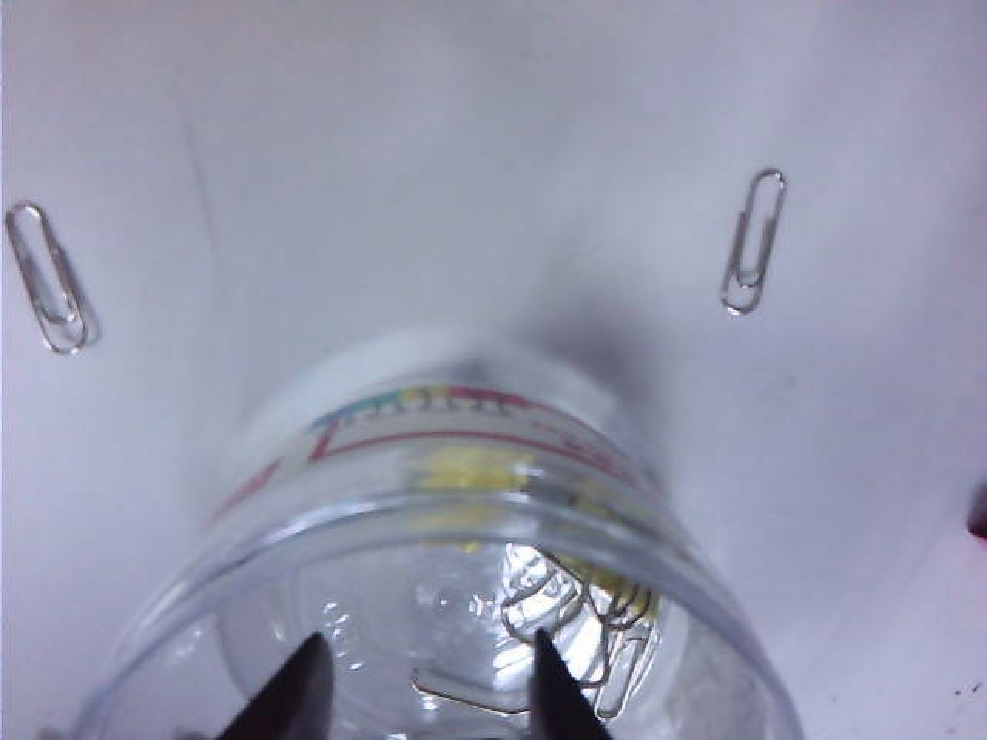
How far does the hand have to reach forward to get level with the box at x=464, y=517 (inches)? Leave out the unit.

1.8

